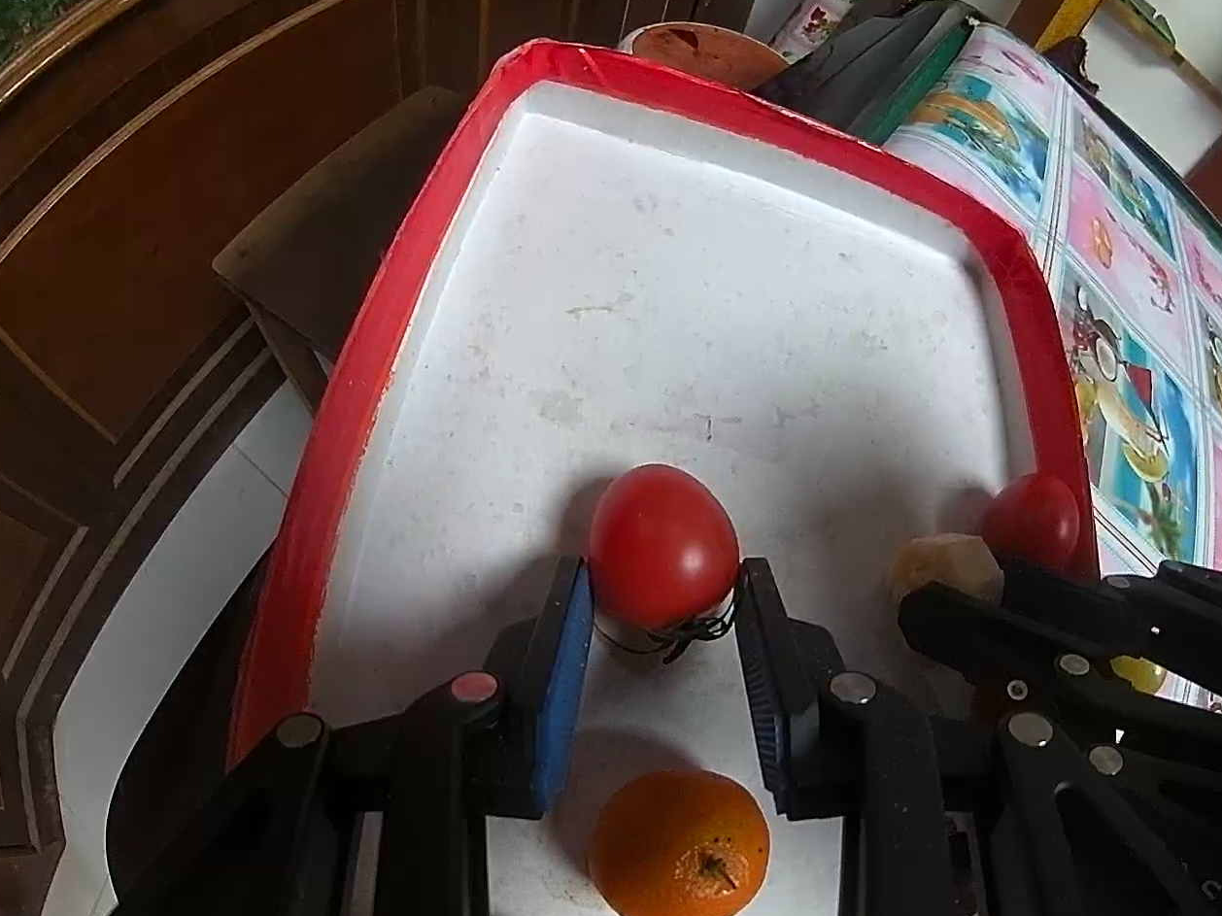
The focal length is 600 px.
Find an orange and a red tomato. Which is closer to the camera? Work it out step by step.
Orange: pixel (682, 842), depth ≈ 8.4 cm
Red tomato: pixel (661, 540), depth ≈ 10.6 cm
Comparison: 8.4 < 10.6
Answer: orange
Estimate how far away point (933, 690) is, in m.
0.14
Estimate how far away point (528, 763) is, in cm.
6.6
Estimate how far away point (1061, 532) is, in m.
0.14
